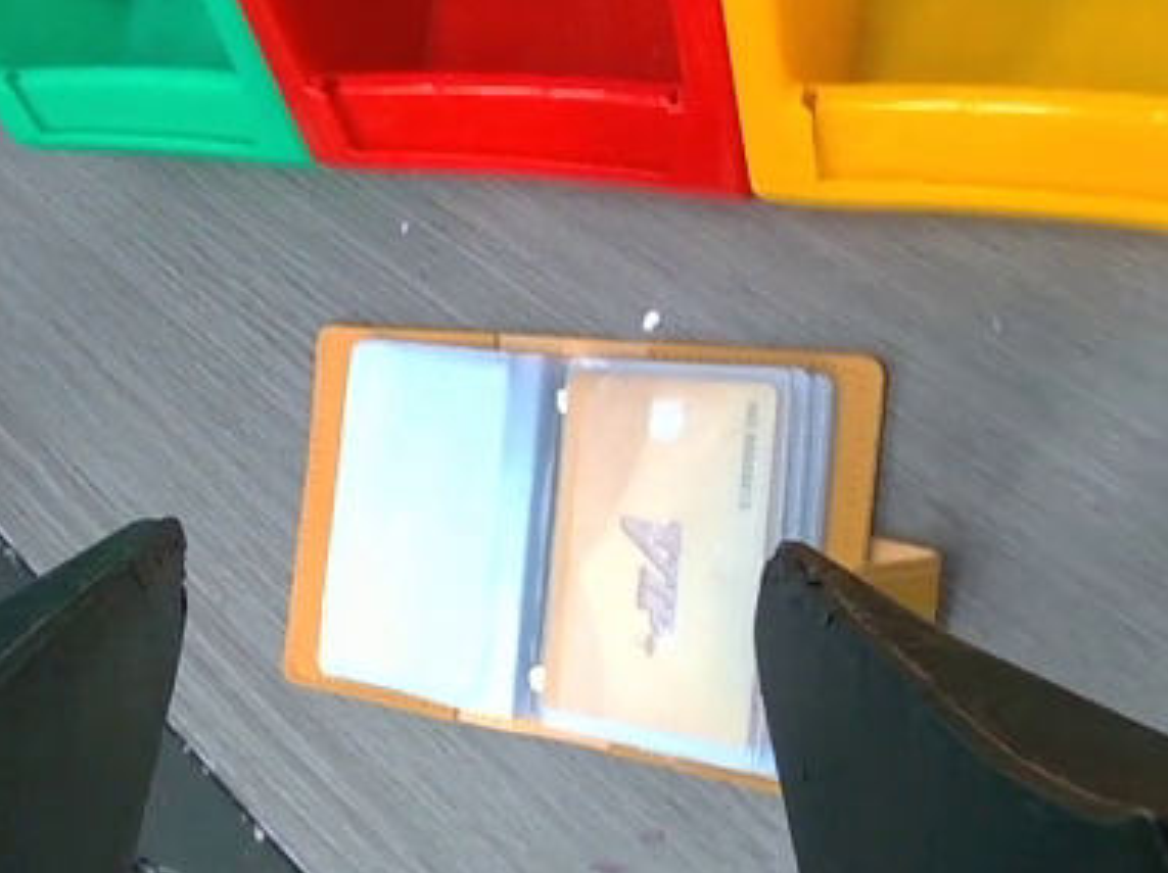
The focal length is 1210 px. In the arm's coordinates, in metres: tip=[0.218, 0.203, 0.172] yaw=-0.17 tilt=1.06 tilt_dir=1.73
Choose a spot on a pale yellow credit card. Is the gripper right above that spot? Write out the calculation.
Pale yellow credit card: at (660, 537)
Going straight down, the gripper lands at: (794, 550)
Gap right in the image ≈ -0.030 m
Gap up in the image ≈ 0.003 m
Image right, in the arm's axes = (cos(yaw), sin(yaw)) = (cos(-0.17), sin(-0.17)) = (0.986, -0.169)
Image up, in the arm's axes = (-sin(yaw), cos(yaw)) = (0.169, 0.986)
Move = gap right × image right + gap up × image up = -0.030 × (0.986, -0.169) + 0.003 × (0.169, 0.986) = (-0.029, 0.008) m
Goal = tip + move = (0.218, 0.203) + (-0.029, 0.008) = (0.189, 0.211) m
Distance to move = √((-0.029)² + 0.008²) = 0.030 m
Lined up (within 0.02 m)? 0.030 ≥ 0.02, so no
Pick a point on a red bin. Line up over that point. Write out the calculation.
Red bin: at (436, 47)
Going straight down, the gripper lands at: (794, 550)
Gap right in the image ≈ -0.093 m
Gap up in the image ≈ 0.136 m
Image right, in the arm's axes = (cos(yaw), sin(yaw)) = (cos(-0.17), sin(-0.17)) = (0.986, -0.169)
Image up, in the arm's axes = (-sin(yaw), cos(yaw)) = (0.169, 0.986)
Move = gap right × image right + gap up × image up = -0.093 × (0.986, -0.169) + 0.136 × (0.169, 0.986) = (-0.069, 0.150) m
Goal = tip + move = (0.218, 0.203) + (-0.069, 0.150) = (0.149, 0.353) m
Distance to move = √((-0.069)² + 0.150²) = 0.165 m
Already lined up (within 0.02 m)? 0.165 ≥ 0.02, so no
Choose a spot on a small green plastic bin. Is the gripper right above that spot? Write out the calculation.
Small green plastic bin: at (84, 1)
Going straight down, the gripper lands at: (794, 550)
Gap right in the image ≈ -0.207 m
Gap up in the image ≈ 0.165 m
Image right, in the arm's axes = (cos(yaw), sin(yaw)) = (cos(-0.17), sin(-0.17)) = (0.986, -0.169)
Image up, in the arm's axes = (-sin(yaw), cos(yaw)) = (0.169, 0.986)
Move = gap right × image right + gap up × image up = -0.207 × (0.986, -0.169) + 0.165 × (0.169, 0.986) = (-0.176, 0.198) m
Goal = tip + move = (0.218, 0.203) + (-0.176, 0.198) = (0.042, 0.401) m
Distance to move = √((-0.176)² + 0.198²) = 0.265 m
Lined up (within 0.02 m)? 0.265 ≥ 0.02, so no
